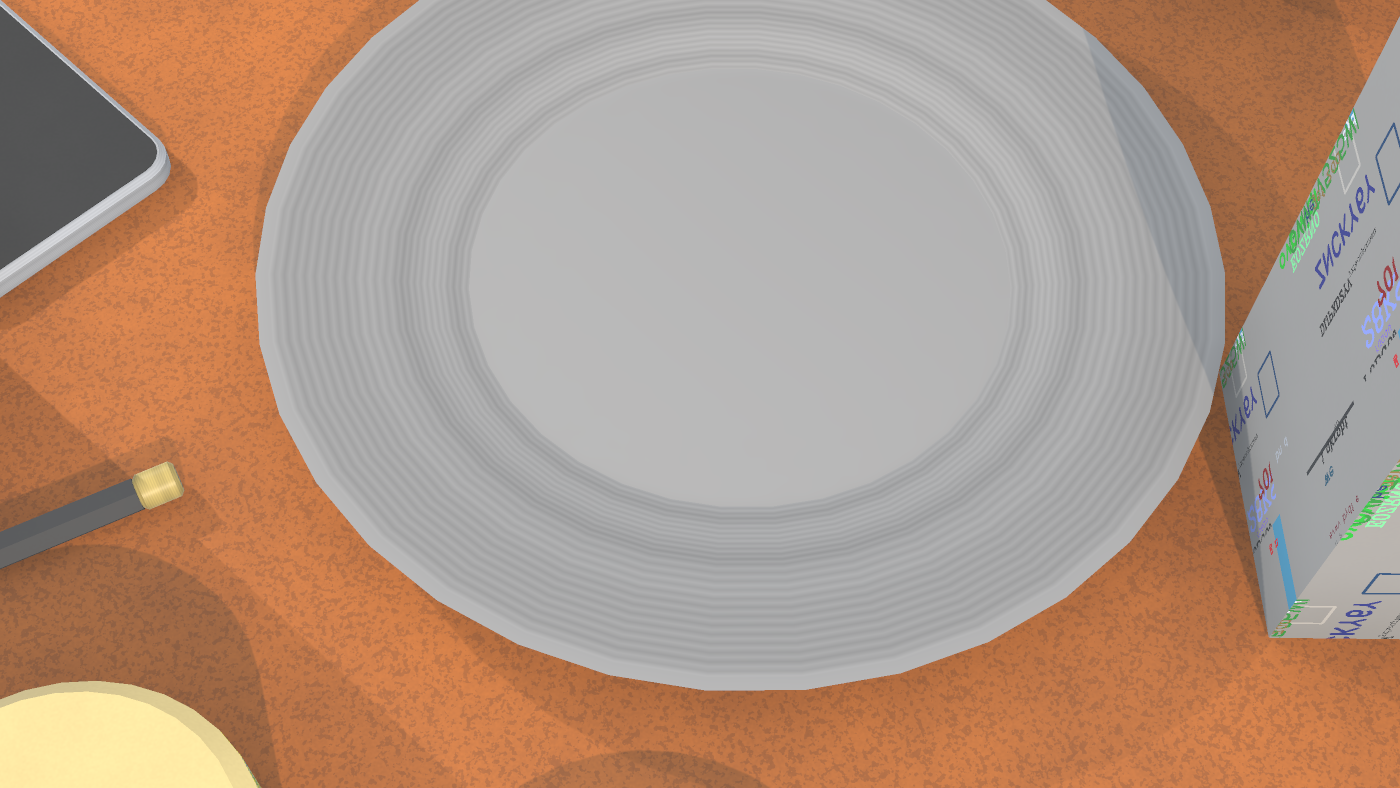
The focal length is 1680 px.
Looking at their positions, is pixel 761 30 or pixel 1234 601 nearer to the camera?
pixel 1234 601

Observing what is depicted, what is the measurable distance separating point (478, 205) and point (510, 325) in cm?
4.0

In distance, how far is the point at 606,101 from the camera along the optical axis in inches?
18.69

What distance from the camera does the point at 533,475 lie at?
0.406 m

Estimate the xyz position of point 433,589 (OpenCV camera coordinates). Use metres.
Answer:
(-0.060, 0.044, 0.380)

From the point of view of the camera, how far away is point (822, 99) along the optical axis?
1.562 ft

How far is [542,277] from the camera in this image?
44.2cm

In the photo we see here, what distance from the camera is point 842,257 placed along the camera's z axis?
0.447 meters

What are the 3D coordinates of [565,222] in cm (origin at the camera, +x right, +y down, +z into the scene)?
(-3.6, -4.6, 45.2)

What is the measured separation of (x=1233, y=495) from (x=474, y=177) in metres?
0.214

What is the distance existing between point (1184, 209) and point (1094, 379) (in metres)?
0.058

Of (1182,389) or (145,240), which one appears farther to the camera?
(145,240)

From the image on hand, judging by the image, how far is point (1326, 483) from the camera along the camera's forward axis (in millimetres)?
359

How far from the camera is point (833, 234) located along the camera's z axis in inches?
17.74

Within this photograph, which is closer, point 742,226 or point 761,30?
point 742,226

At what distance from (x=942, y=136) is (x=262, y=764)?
245mm

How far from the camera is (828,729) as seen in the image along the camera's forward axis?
1.249 ft
